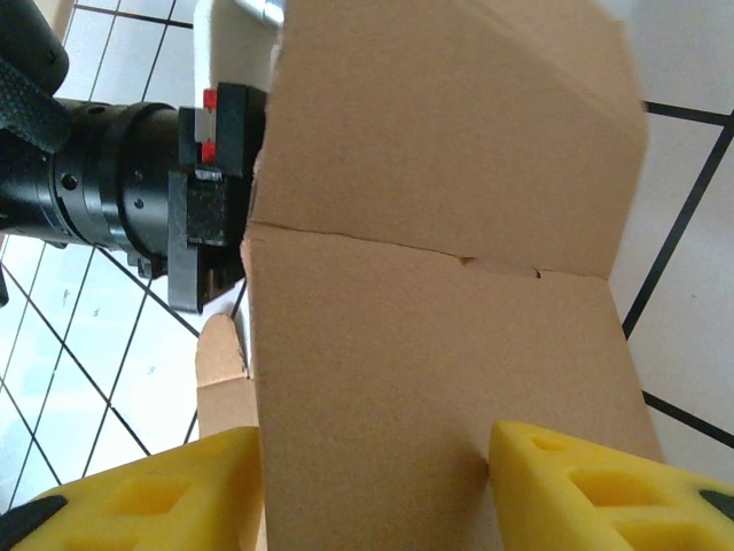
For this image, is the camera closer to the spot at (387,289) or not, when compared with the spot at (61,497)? no
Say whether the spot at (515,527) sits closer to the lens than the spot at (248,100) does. yes
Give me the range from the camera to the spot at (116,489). 6.7 cm
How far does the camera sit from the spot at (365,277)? 9.3 cm
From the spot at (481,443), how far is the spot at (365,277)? 4.6 cm
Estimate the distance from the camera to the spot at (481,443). 10.1 cm
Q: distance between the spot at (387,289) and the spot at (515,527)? 5.0 cm
